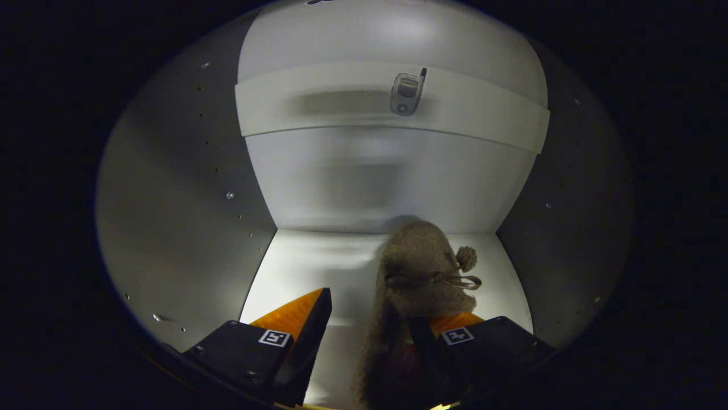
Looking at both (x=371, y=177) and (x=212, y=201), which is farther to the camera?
(x=371, y=177)

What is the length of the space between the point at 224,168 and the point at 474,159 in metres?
0.252

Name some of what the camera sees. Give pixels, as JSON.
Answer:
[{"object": "shoe cabinet", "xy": [170, 188]}, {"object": "fuzzy slipper", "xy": [418, 273]}]

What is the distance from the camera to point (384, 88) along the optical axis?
12.5cm

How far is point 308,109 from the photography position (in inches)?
5.42

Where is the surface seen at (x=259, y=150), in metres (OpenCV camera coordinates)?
(-0.118, -0.076, 0.166)

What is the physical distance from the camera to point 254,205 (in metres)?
0.195

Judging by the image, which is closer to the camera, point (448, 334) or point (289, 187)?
point (448, 334)

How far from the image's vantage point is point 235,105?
121mm

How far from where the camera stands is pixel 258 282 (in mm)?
180

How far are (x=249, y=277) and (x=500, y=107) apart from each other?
0.344 metres

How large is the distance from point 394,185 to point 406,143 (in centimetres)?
5.6

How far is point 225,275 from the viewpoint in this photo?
13.2 cm

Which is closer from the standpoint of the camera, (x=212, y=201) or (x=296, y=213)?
(x=212, y=201)

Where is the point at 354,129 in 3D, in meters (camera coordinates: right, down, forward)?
(-0.013, -0.086, 0.154)

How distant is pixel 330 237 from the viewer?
250mm

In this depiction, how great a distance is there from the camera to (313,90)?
12.4cm

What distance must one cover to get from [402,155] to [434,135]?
0.039 m
